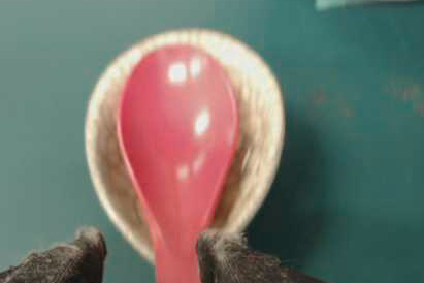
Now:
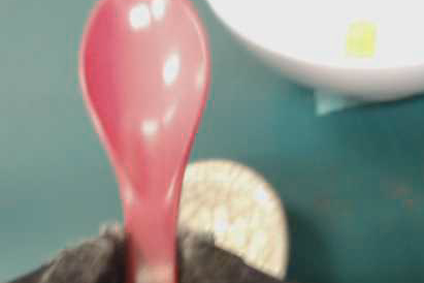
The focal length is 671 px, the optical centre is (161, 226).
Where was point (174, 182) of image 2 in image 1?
moved
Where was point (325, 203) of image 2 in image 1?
[323, 100]
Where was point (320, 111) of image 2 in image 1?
[320, 4]
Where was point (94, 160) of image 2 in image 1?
[50, 35]
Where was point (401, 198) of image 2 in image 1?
[410, 100]
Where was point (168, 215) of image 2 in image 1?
moved
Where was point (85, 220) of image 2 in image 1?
[34, 99]
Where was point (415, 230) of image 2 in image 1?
out of view
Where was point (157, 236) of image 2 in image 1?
moved
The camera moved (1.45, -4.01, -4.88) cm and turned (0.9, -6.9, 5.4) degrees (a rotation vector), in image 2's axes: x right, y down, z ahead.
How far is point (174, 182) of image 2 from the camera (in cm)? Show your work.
Same point in image 1: it moved, so can't triangulate
Depth by eye ≈ 16.5 cm
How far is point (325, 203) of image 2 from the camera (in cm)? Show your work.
Same point in image 1: (323, 100)
Lens distortion: small
Corrected for the turn = (323, 100) rotated by (-0.9, 6.9, -5.4) degrees = (398, 87)
Disparity in y = 87 - 203 = -116 px
Pixels from centre = 87 - 226 = -139 px
Depth = (focal length * move down - pixels from centre * move ahead) / disparity = (671 * (-4.01) - (-139) * (-4.88)) / (-116) = (-2690.71 - 678.32) / (-116) = -3369.03 / (-116) = 29.0 cm
